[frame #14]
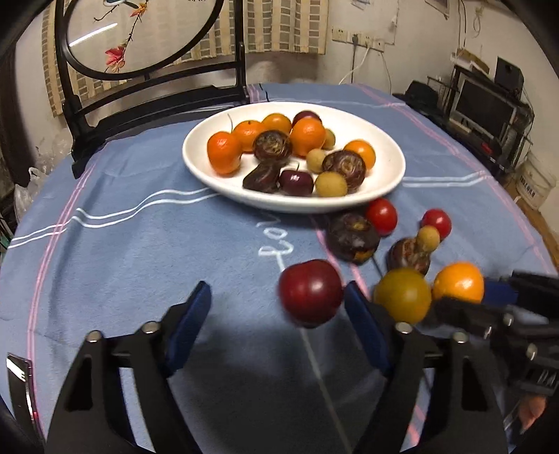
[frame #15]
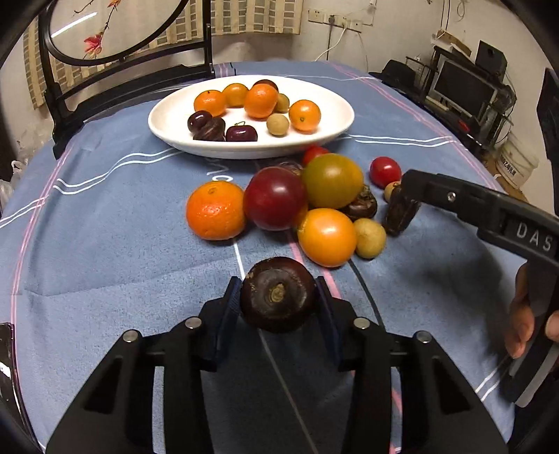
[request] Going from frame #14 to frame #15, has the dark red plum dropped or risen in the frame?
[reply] Risen
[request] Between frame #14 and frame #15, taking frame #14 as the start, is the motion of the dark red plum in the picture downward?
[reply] No
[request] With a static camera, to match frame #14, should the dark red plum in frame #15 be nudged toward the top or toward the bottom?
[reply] Toward the bottom
